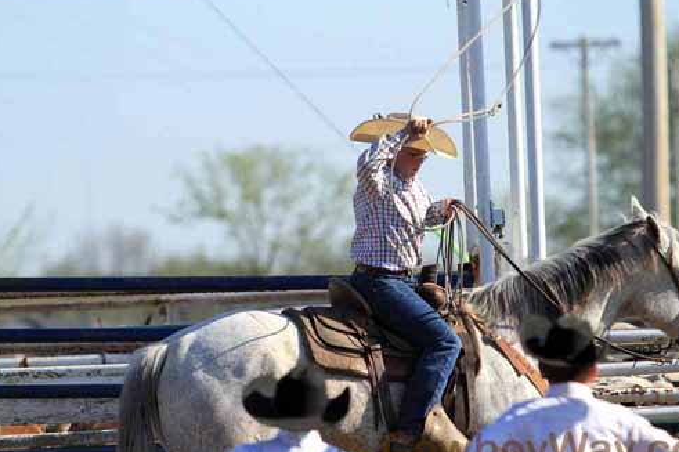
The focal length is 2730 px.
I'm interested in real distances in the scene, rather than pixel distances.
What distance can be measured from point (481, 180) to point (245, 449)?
682 cm

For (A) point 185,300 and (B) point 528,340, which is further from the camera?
(A) point 185,300

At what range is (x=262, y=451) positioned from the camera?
31.5 feet

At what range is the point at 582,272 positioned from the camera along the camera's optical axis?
14.7 m

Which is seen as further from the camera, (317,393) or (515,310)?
(515,310)

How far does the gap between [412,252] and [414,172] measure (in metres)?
0.47

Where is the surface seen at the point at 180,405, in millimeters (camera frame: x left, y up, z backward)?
(745, -842, -12815)

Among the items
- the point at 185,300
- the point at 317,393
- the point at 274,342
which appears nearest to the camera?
the point at 317,393

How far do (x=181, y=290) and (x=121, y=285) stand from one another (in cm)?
36

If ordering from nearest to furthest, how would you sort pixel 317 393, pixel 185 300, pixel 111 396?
pixel 317 393 → pixel 111 396 → pixel 185 300

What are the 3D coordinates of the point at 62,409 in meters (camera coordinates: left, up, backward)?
(1.67, -1.11, -16.52)

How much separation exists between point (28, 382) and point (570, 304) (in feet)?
14.3

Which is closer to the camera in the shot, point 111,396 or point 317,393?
point 317,393

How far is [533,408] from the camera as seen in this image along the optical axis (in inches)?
378

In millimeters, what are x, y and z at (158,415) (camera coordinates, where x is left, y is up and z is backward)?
(859, -898, -12980)

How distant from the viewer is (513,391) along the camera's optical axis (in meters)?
13.9

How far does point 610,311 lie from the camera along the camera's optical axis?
48.6ft

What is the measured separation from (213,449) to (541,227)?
412cm

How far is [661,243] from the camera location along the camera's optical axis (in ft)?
48.7

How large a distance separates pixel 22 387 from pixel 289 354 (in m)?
3.27

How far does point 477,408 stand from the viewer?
13.8 m

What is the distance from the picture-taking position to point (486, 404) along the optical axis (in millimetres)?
13873

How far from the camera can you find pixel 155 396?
42.5 ft
